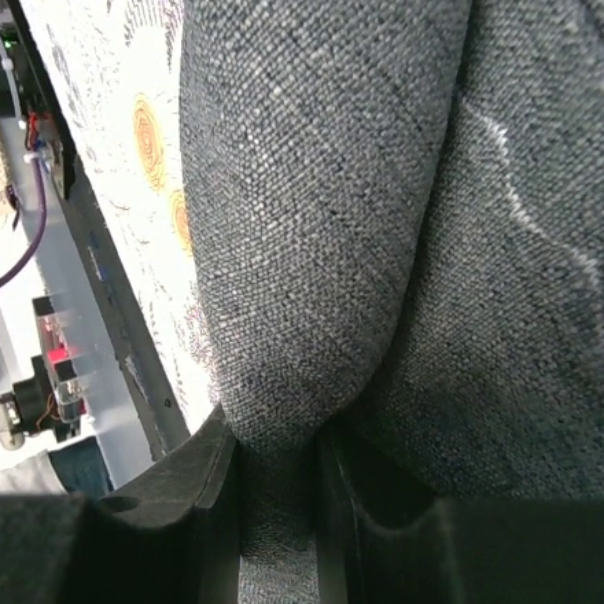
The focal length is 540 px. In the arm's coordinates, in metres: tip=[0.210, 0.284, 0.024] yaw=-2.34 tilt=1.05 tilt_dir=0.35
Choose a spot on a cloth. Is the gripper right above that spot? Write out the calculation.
Cloth: at (456, 202)
Spot straight below the gripper: (295, 397)
Error right in the picture: about 0.044 m
Error up in the picture: about 0.064 m
Picture right, in the arm's axes = (cos(yaw), sin(yaw)) = (cos(-2.34), sin(-2.34)) = (-0.696, -0.718)
Picture up, in the arm's axes = (-sin(yaw), cos(yaw)) = (0.718, -0.696)
Move = error right * picture right + error up * picture up = 0.044 * (-0.696, -0.718) + 0.064 * (0.718, -0.696) = (0.015, -0.076) m
Goal = tip + move = (0.210, 0.284) + (0.015, -0.076) = (0.225, 0.208) m
Distance to move = sqrt(0.015^2 + (-0.076)^2) = 0.077 m
Lined up (within 0.02 m)? 0.077 >= 0.02, so no
